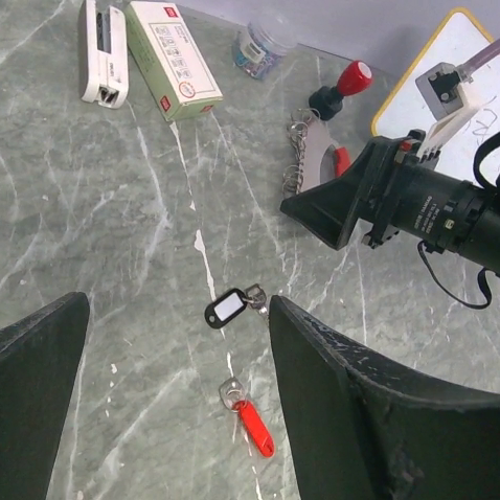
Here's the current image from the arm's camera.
1. which way should the gripper go, right or left, to give the red-tagged key at (252, 426) more room?
left
2. For the black-tagged key at (226, 308) to reach the red-tagged key at (252, 426), which vertical direction in the image does it need to move?
down
3. Right or left — which way should the gripper go to line up with the black-tagged key at (226, 308)?
right
